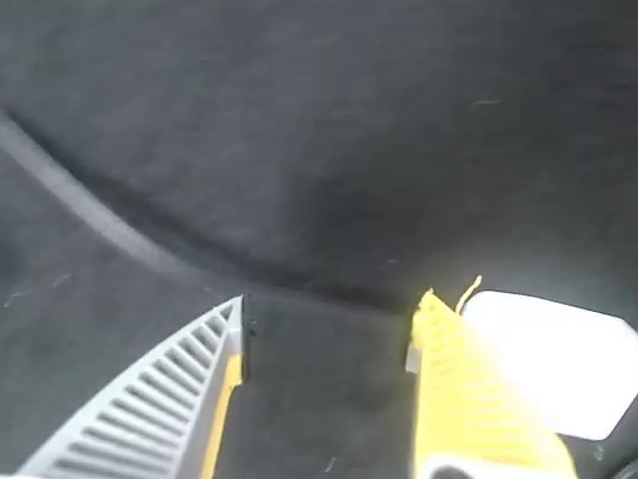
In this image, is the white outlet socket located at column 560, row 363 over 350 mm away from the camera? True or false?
false
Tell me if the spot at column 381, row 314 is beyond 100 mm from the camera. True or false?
true
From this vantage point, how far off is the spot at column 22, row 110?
130 mm
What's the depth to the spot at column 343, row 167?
140 mm
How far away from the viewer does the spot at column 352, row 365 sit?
166 mm
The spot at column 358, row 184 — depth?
142 mm
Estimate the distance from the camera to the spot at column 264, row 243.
148 mm
